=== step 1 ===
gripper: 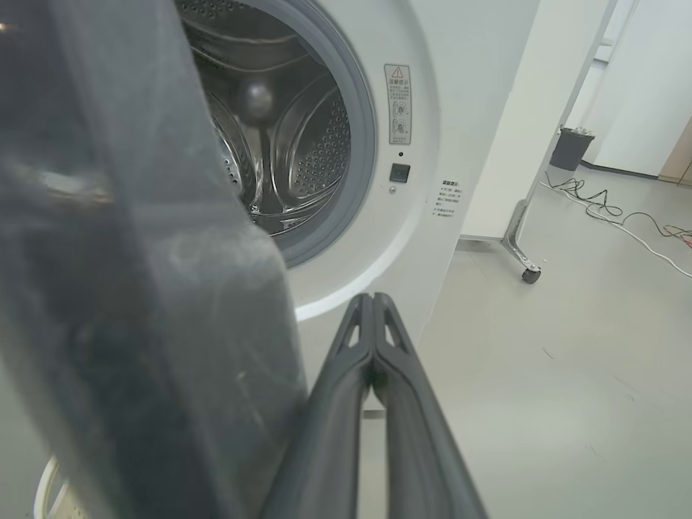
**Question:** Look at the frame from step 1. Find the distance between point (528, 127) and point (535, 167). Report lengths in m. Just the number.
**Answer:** 0.146

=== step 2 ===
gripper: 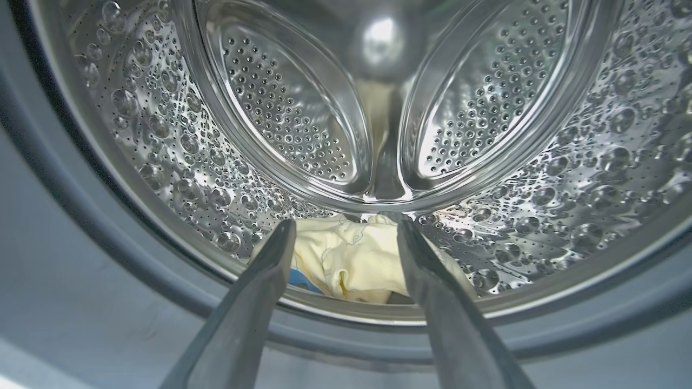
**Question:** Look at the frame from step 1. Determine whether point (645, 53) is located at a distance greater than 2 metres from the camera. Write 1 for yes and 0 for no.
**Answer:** 1

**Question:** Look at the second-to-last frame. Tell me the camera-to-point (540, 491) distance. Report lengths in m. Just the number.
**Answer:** 0.589

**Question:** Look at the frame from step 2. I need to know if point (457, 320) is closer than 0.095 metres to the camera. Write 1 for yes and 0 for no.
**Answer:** 1

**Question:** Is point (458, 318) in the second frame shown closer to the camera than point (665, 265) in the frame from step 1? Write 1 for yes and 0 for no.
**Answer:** 1

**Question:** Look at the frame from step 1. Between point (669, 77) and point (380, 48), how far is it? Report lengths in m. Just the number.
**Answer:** 3.705

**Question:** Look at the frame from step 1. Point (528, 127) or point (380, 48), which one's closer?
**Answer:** point (380, 48)

